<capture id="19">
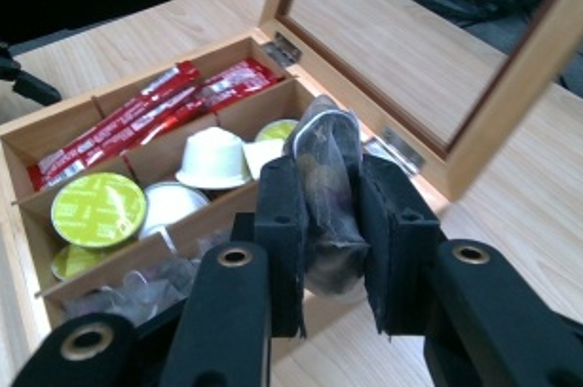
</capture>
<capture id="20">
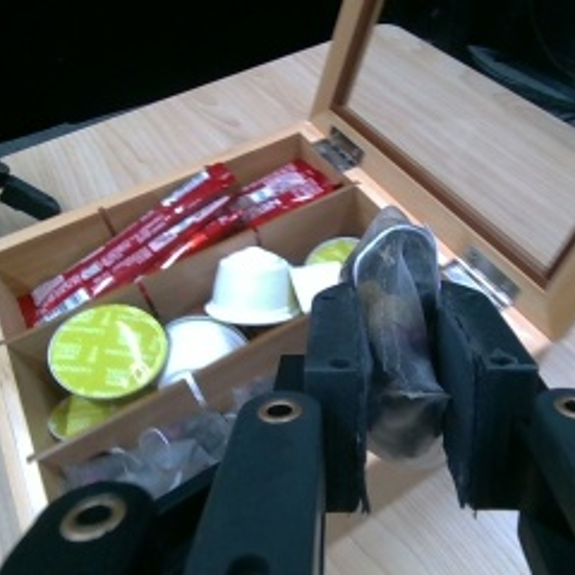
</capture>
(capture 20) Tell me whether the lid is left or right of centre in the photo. left
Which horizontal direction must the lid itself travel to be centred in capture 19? right
